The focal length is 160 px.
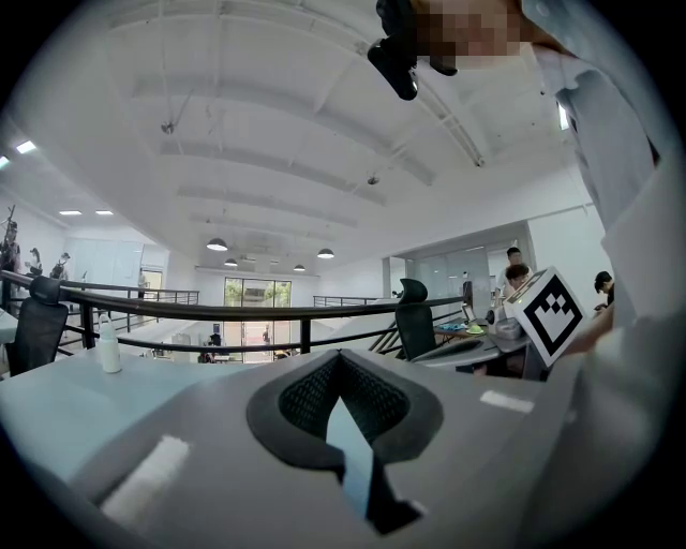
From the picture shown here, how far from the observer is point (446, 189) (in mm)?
2898

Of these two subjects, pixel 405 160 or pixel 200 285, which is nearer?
pixel 405 160

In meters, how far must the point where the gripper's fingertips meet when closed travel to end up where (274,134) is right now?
3.451

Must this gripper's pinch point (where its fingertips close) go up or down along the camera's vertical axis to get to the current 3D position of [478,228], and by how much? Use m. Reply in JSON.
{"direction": "up", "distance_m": 0.845}

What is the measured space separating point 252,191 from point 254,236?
7.038 ft

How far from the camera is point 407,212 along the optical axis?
12.497 ft

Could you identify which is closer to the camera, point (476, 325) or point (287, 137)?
point (476, 325)

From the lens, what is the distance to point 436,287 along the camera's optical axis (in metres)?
4.456

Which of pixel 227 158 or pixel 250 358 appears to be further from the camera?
pixel 250 358

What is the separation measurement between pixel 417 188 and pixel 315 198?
264.7cm

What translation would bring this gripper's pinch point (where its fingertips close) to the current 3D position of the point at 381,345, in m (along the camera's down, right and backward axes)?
(1.358, 0.798, -2.778)

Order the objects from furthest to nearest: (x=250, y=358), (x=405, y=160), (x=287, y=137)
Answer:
(x=250, y=358) > (x=405, y=160) > (x=287, y=137)

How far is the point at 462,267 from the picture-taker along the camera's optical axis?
381.3 centimetres

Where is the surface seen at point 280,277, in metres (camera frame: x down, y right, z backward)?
(0.205, -2.303, -6.186)

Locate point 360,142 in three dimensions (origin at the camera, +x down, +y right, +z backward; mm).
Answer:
(-2104, 355, -2204)

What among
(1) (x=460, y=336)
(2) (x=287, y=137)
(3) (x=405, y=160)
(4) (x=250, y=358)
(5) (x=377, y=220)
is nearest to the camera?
(1) (x=460, y=336)

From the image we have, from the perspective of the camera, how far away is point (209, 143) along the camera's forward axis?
2.078 m

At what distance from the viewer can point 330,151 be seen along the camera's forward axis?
2697 mm

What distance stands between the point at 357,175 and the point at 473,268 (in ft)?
12.292

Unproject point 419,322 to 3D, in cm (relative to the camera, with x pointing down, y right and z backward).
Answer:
(34.7, 55.7, -102.6)

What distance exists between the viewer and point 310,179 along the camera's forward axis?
10.652ft

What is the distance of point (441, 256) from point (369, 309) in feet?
14.108

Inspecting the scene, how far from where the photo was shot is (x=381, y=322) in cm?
265.0

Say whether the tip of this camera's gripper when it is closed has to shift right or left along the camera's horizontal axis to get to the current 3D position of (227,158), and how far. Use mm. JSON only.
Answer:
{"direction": "left", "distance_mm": 2177}

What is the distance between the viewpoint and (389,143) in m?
2.377

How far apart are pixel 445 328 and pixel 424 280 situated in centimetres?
380.3

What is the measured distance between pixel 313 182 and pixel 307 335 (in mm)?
3590
